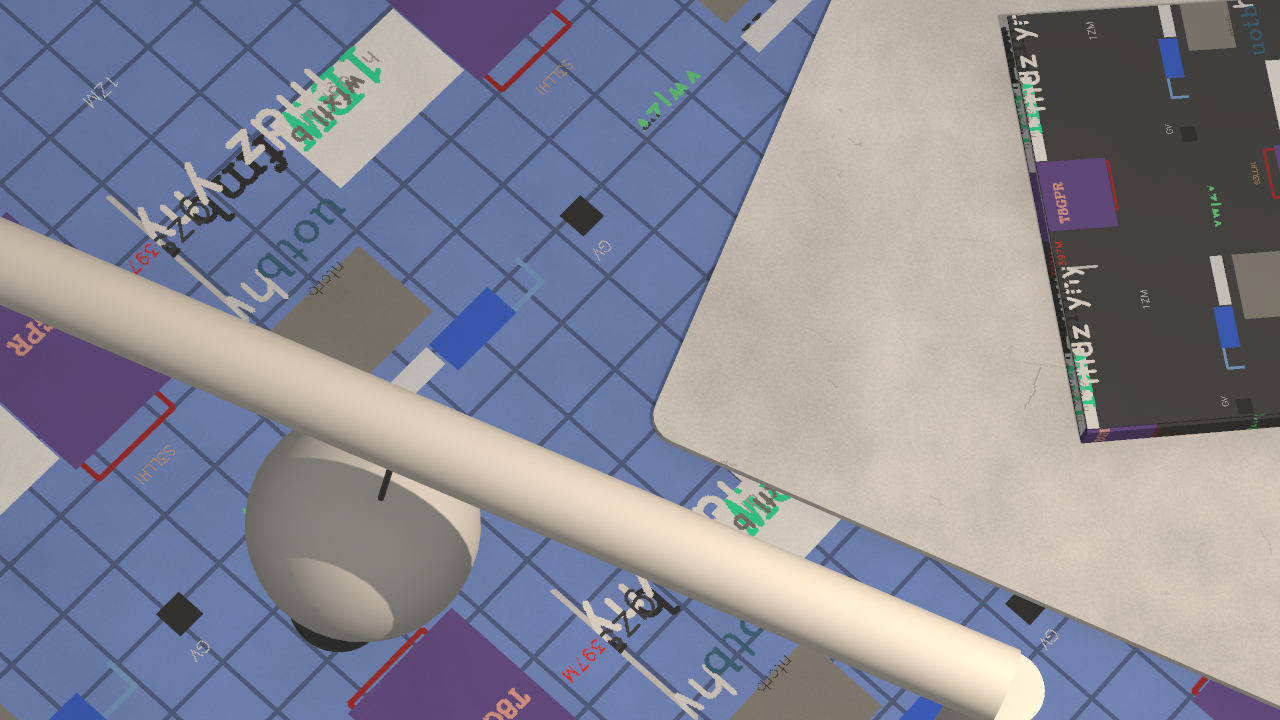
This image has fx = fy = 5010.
depth of the surface at [557, 94] (m): 1.52
depth of the bulb at pixel [354, 545] (m): 1.19
depth of the surface at [1269, 53] (m): 1.55
depth of the surface at [533, 551] (m): 1.46
